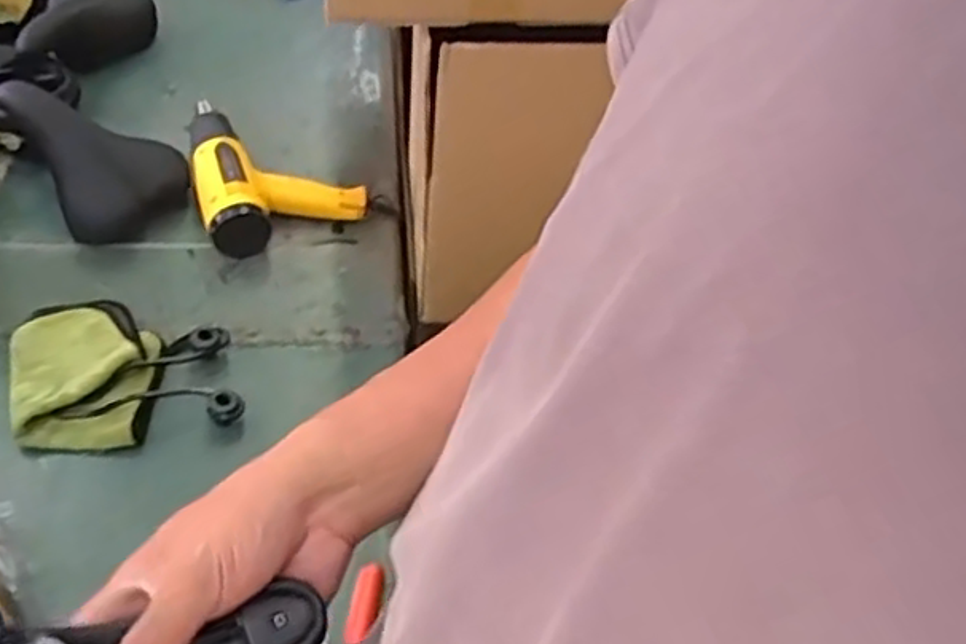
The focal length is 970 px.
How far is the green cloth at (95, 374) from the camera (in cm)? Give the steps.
Opposite edges: (8, 375), (163, 375)
Real span ~ 15.9 cm
Apparent span = 163 - 8 = 155 px
Distance = focal length * real span / apparent span = 970 * 15.9 / 155 = 99.5 cm
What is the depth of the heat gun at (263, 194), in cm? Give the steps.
Opposite edges: (189, 124), (366, 218)
Real span ~ 25.0 cm
Apparent span = sqrt((366 - 189)**2 + (218 - 124)**2) = 200 px
Distance = focal length * real span / apparent span = 970 * 25.0 / 200 = 121.2 cm
